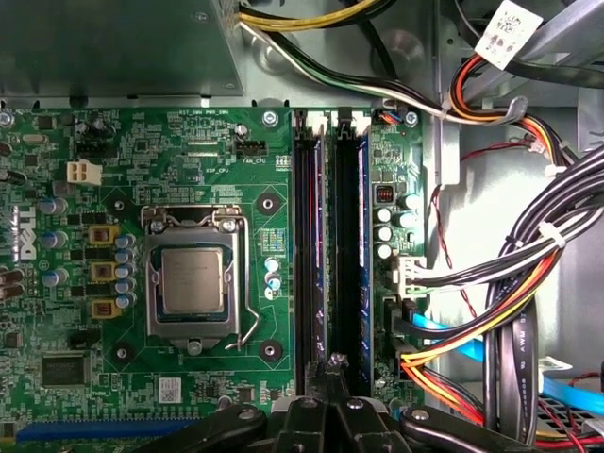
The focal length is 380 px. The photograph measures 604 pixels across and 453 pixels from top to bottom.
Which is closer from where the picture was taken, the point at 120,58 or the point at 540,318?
the point at 120,58

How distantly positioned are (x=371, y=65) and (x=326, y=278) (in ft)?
0.390

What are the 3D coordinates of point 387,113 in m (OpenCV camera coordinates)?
(0.042, -0.058, 0.182)

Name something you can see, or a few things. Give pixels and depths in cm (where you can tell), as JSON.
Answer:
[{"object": "cables", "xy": [455, 277]}, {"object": "green motherboard", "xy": [190, 132], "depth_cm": 19.0}, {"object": "processor socket", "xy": [193, 284], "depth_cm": 18.5}]

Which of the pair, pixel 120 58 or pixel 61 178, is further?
pixel 61 178

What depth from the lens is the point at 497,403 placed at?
146 mm

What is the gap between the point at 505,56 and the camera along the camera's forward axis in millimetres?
127

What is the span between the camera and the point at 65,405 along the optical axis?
0.188m

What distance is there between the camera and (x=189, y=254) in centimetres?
18.5

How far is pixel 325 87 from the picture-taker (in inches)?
7.87

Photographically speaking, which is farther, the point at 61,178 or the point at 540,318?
the point at 540,318

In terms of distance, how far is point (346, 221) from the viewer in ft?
0.601

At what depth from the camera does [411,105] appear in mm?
189

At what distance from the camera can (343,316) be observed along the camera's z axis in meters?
0.189

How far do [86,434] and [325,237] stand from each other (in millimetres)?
150

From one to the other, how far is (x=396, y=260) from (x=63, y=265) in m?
0.166

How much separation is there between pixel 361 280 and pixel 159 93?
0.141 metres

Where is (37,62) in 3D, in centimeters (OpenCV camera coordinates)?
(-11.1, -7.1, 15.6)
